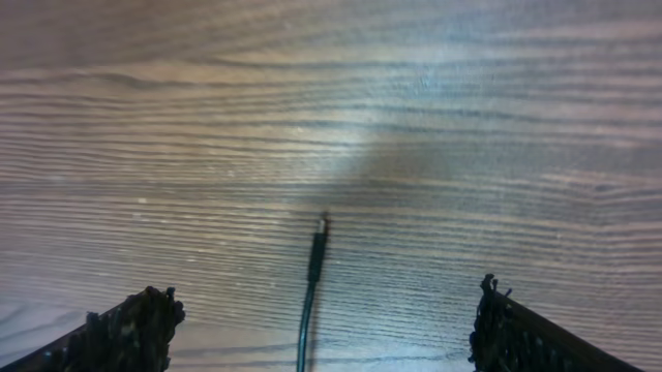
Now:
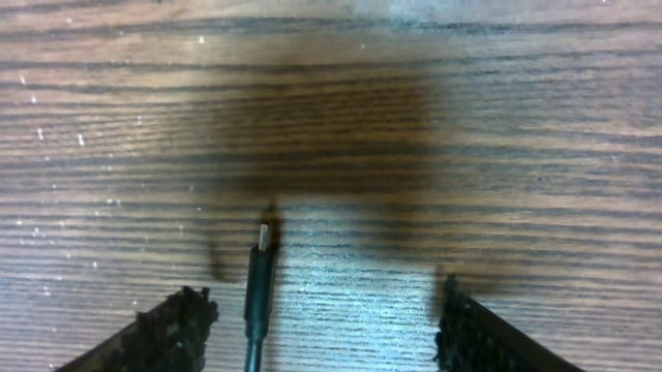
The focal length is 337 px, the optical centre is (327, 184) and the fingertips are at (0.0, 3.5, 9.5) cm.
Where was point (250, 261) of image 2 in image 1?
[312, 242]
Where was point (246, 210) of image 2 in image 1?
[309, 213]
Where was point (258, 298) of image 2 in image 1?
[314, 263]
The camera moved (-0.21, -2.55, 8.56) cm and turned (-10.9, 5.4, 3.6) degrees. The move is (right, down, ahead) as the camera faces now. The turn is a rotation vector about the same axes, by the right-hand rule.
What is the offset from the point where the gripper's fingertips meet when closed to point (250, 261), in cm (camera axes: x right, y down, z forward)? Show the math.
Match in image 1: (312, 242)
Lens distortion: small
Corrected for the turn = (312, 242) rotated by (10.9, -5.4, -3.6) degrees = (282, 179)
Disparity in y = 179 - 261 = -82 px
Pixels from centre = 179 - 184 = -5 px
Depth = (focal length * move down - pixels from centre * move ahead) / disparity = (337 * (-2.55) - (-5) * 8.56) / (-82) = (-859.35 - (-42.8)) / (-82) = -816.55 / (-82) = 10.0 cm
Right of the camera = (x - centre x) * depth / focal length = (250 - 327) * 10.0 / 337 = -2.3 cm
Down from the camera = (y - centre y) * depth / focal length = (261 - 184) * 10.0 / 337 = 2.3 cm
From the fingertips = (right, down, depth) - fingertips = (-2.3, 2.3, 10.0) - (0.0, 3.5, 9.5) = (-2.3, -1.2, 0.5) cm
Between the fingers? maybe
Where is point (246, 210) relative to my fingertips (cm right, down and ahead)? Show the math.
Match in image 1: (309, 213)
Lens distortion: small
Corrected for the turn = (309, 213) rotated by (10.9, -5.4, -3.6) degrees = (277, 151)
Disparity in y = 151 - 210 = -59 px
Pixels from centre = 151 - 184 = -33 px
Depth = (focal length * move down - pixels from centre * move ahead) / disparity = (337 * (-2.55) - (-33) * 8.56) / (-59) = (-859.35 - (-282.48)) / (-59) = -576.87 / (-59) = 9.8 cm
Right of the camera = (x - centre x) * depth / focal length = (246 - 327) * 9.8 / 337 = -2.4 cm
Down from the camera = (y - centre y) * depth / focal length = (210 - 184) * 9.8 / 337 = 0.8 cm
From the fingertips = (right, down, depth) - fingertips = (-2.4, 0.8, 9.8) - (0.0, 3.5, 9.5) = (-2.4, -2.7, 0.3) cm
Between the fingers? no
